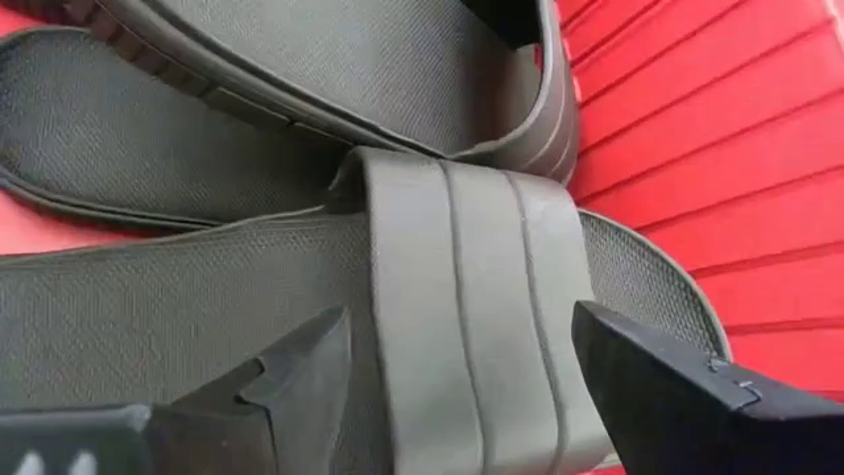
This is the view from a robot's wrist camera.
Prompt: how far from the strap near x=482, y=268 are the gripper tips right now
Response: 1.7 cm.

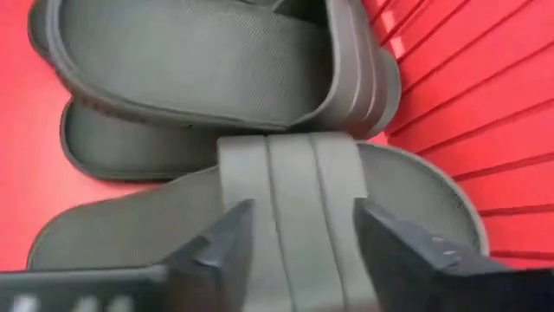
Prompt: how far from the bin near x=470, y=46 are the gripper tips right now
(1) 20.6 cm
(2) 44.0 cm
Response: 1

